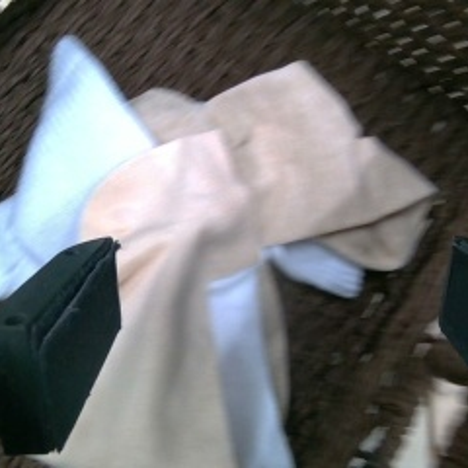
Q: In the camera's frame, with x right, y down, z forward, what is the (x, y, z) position of the white sock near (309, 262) in inches?
A: 1.3, 0.5, 7.9
